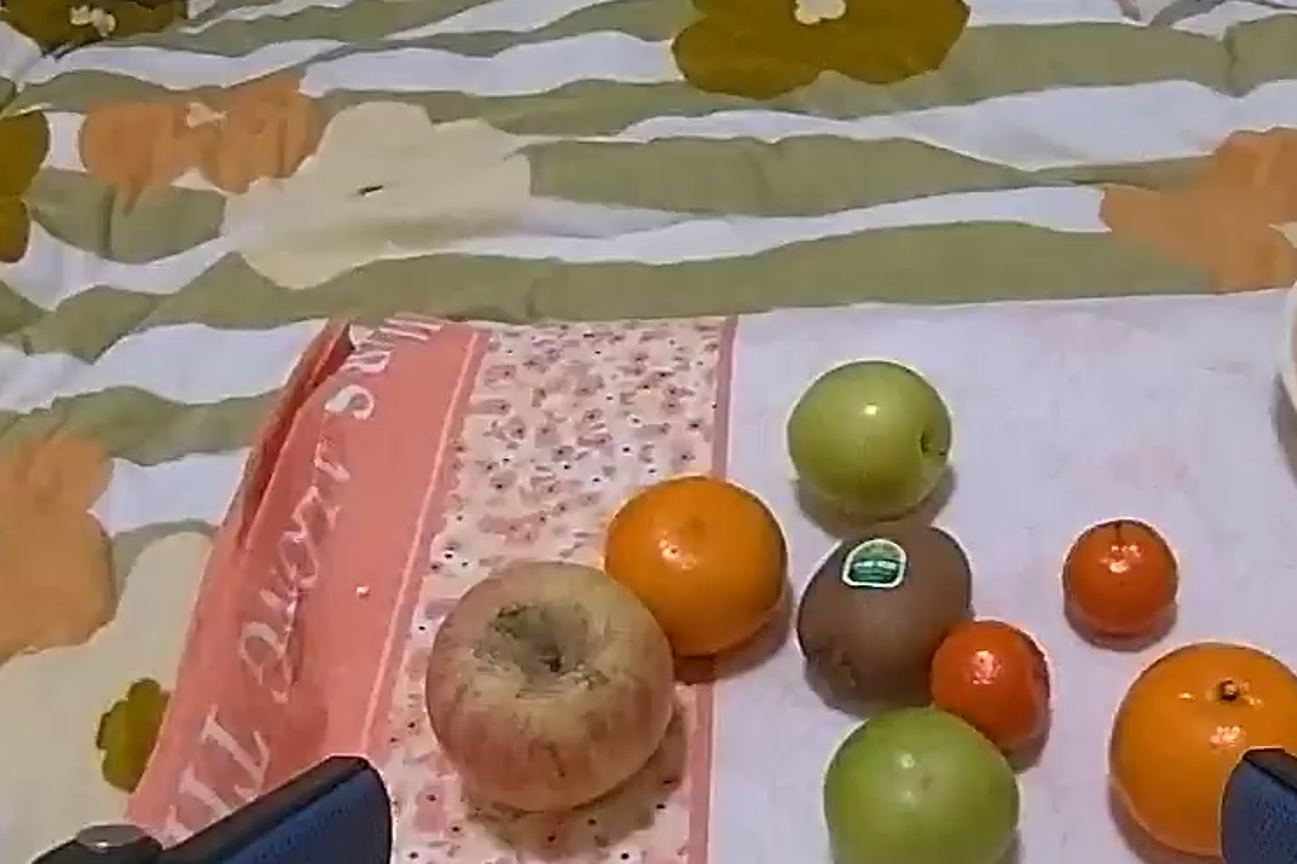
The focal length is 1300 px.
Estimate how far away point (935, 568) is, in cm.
39.9
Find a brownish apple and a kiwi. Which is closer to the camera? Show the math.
Brownish apple: pixel (553, 674), depth ≈ 35.4 cm
Kiwi: pixel (880, 603), depth ≈ 38.9 cm
Depths: 35.4 < 38.9
Closer: brownish apple
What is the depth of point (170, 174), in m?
1.024
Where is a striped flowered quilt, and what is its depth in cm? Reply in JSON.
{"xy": [71, 236], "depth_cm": 98.4}
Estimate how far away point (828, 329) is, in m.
0.549
